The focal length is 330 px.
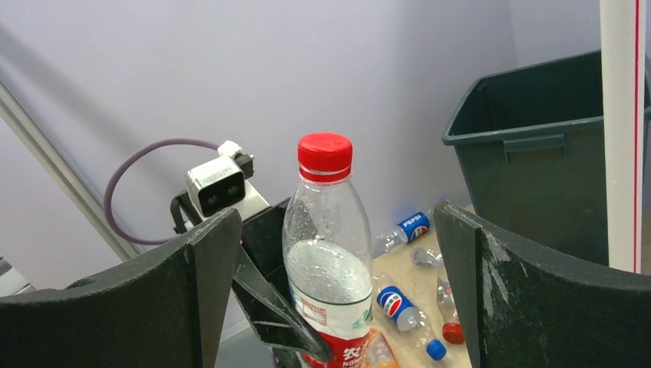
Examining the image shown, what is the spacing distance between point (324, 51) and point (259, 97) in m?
0.172

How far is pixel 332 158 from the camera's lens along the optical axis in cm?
18.8

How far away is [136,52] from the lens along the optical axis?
602mm

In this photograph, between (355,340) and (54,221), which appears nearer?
(355,340)

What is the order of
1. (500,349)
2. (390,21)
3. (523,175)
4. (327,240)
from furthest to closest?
(390,21), (523,175), (327,240), (500,349)

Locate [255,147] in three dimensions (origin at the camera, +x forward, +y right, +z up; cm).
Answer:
(71.5, -16.3, 8.7)

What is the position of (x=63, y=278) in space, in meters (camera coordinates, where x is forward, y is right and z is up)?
(0.638, -0.520, -0.176)

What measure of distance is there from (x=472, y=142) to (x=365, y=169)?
1.067 feet

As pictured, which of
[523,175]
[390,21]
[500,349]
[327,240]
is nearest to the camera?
[500,349]

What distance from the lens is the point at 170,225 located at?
2.230 feet

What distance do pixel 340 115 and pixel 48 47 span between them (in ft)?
1.793

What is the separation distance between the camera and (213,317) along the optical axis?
4.35 inches

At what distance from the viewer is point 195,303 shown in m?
0.097

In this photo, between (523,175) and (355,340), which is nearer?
(355,340)

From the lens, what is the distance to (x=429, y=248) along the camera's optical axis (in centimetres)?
86.5

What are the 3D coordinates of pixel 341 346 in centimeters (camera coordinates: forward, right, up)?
(24.0, 0.7, -11.5)

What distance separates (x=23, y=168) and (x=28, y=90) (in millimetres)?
136

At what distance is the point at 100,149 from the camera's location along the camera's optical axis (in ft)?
2.042

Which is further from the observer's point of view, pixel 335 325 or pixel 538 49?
pixel 538 49

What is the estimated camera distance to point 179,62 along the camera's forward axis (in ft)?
2.064

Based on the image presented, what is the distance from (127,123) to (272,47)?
0.318 m

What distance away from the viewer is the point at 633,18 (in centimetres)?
26.8
